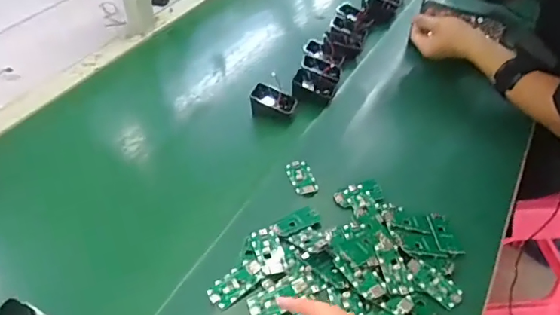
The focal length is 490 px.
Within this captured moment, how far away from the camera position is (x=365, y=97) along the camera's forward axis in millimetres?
828

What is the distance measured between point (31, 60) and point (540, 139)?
3.210 ft

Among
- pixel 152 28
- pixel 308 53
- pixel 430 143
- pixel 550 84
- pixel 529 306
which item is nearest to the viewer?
pixel 550 84

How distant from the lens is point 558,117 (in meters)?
0.682

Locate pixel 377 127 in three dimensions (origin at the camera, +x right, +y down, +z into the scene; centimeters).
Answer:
(16.2, -4.8, 80.8)

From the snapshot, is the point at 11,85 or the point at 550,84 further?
the point at 11,85

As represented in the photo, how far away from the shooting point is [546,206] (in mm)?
958

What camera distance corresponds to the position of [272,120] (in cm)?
76.8

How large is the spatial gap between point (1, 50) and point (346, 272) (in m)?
0.832

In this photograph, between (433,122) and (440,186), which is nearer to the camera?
(440,186)

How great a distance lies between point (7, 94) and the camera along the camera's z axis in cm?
81.4

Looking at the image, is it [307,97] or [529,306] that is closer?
[307,97]

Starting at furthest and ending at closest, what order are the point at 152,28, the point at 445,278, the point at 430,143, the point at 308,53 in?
the point at 152,28
the point at 308,53
the point at 430,143
the point at 445,278

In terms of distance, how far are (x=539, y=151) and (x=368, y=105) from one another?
1.294ft

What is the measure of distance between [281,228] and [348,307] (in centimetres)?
12.7

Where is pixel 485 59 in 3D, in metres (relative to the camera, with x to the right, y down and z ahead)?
(0.315, -0.150, 0.758)

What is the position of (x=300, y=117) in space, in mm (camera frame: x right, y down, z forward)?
(32, -63, 778)

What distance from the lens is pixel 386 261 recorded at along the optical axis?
52.7 cm

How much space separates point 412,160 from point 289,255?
0.311 m

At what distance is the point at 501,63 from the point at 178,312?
59.0cm

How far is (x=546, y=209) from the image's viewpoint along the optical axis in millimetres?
949

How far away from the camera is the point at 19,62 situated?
2.971 ft

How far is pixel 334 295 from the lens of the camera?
516 millimetres
